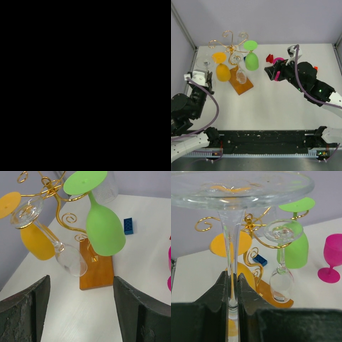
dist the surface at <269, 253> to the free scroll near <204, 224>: 340 mm.
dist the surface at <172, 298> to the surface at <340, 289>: 643 mm.
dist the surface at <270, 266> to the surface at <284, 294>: 309 mm.
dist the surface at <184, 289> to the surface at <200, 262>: 159 mm.
